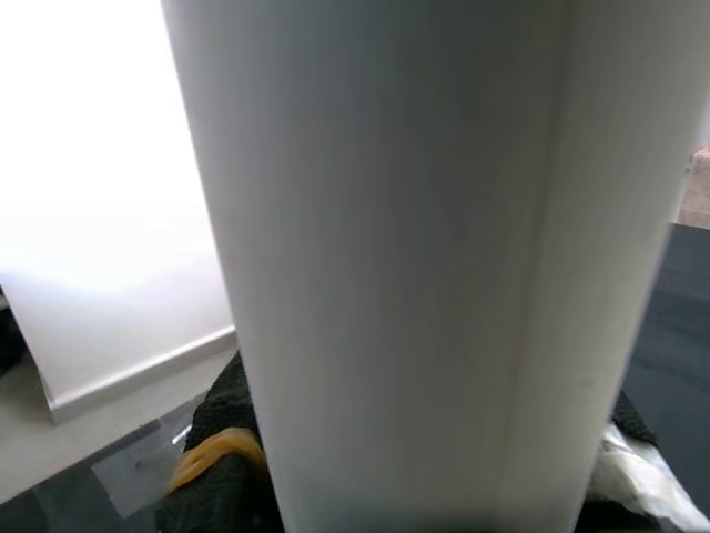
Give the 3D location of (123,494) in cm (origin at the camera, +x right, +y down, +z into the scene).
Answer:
(-13.6, 13.5, 26.0)

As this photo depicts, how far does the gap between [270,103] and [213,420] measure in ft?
0.15

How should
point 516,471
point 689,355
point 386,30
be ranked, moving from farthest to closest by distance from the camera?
point 689,355
point 516,471
point 386,30

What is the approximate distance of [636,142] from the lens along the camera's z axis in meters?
0.04

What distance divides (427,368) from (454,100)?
1.08 inches

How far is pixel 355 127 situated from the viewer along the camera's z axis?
0.132 feet

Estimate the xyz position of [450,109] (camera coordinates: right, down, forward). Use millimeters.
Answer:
(8, -13, 39)

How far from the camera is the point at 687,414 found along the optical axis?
10.61 inches

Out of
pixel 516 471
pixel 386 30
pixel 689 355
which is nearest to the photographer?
pixel 386 30

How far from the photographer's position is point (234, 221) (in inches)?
1.97

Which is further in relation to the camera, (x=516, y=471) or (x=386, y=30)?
(x=516, y=471)

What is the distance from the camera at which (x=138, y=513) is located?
248mm

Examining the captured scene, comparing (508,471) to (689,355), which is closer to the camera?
(508,471)

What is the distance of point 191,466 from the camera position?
0.202ft

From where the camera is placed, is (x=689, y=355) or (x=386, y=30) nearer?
(x=386, y=30)

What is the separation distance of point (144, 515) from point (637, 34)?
0.30 m

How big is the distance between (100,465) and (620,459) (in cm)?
31.2

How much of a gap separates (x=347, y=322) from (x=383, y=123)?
0.069ft

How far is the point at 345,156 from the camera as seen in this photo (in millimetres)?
42

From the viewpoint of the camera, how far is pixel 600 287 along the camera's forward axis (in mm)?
47

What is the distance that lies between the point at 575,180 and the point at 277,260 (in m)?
0.03

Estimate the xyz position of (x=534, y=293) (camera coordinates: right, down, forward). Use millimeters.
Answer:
(18, 3, 46)

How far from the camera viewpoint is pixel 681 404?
277 millimetres
